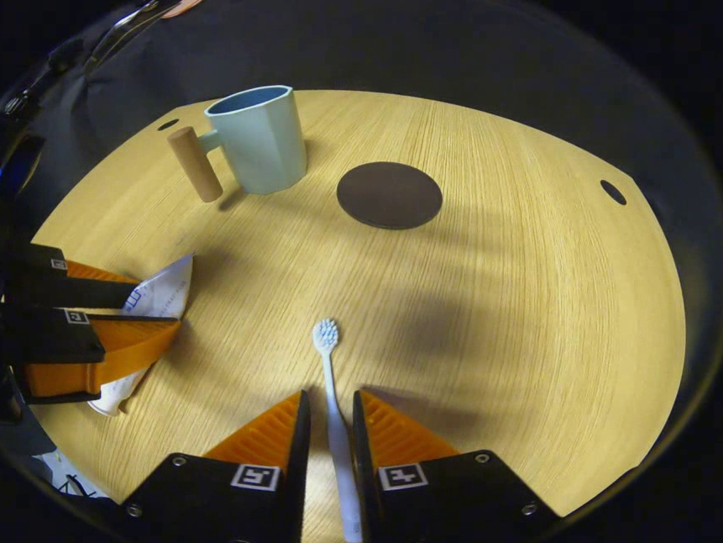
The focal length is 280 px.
Question: How far off is the surface at 174,302 from whoever took this picture? No need to be exact.
Answer: Its depth is about 145 mm.

Question: Locate a white toothbrush and estimate the distance from the camera (millimeters). Write "not visible" for anything that's not in the picture.
Answer: 332,391, 128 mm

Question: What's the depth to the toothpaste? No need to be exact. Write "not visible" for anything that's not in the picture.
Answer: I'd estimate 141 mm.

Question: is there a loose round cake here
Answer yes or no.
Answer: no

